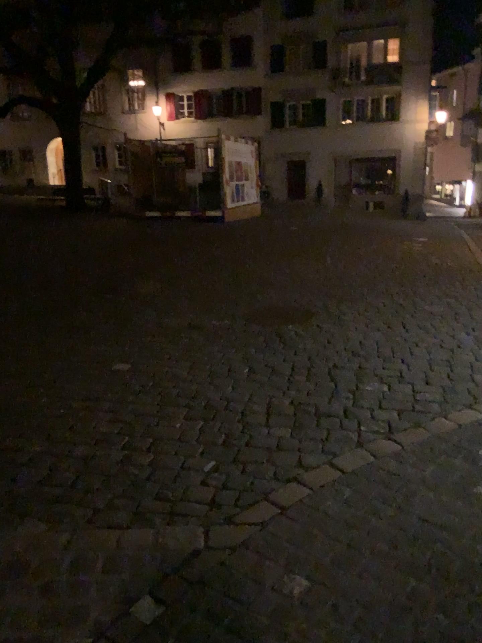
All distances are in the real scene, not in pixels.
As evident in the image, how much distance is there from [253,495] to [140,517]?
0.51 metres

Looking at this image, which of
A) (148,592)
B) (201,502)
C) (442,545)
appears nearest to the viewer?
(148,592)

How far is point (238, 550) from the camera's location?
2.05 meters

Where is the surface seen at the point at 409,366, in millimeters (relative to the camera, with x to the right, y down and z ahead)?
(1186, 366, 3721)

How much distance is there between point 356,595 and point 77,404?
218 cm

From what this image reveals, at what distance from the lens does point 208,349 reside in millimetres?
4316

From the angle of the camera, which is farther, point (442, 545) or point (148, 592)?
point (442, 545)

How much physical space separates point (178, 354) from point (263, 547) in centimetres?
232

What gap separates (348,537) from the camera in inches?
81.8

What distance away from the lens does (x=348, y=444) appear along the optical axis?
2.79m

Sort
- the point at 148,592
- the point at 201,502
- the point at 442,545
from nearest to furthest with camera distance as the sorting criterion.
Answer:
1. the point at 148,592
2. the point at 442,545
3. the point at 201,502

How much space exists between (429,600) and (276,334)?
297 cm

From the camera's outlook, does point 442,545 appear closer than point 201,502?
Yes

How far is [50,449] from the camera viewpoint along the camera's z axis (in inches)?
113

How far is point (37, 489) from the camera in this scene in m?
2.51

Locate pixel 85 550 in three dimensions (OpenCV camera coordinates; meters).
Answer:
(-0.61, 0.93, 2.09)

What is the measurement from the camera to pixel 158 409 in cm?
331

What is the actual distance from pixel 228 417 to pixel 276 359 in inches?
37.8

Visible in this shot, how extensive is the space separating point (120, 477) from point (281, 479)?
784mm

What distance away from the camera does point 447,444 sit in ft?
8.87

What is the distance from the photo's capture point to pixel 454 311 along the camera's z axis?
4.91 metres

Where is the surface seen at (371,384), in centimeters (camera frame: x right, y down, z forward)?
(86, 46, 349)

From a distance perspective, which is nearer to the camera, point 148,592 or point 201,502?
point 148,592
